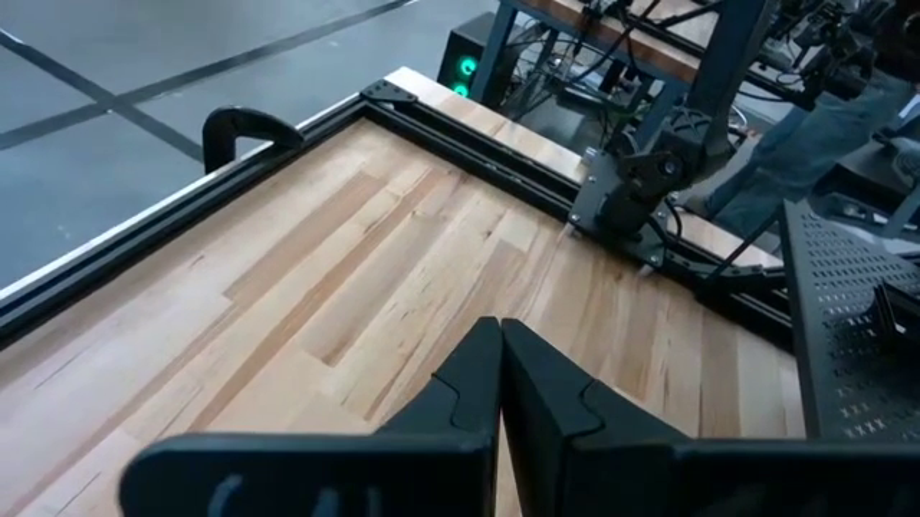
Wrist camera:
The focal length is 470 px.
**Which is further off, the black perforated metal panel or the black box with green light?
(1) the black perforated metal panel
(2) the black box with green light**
2

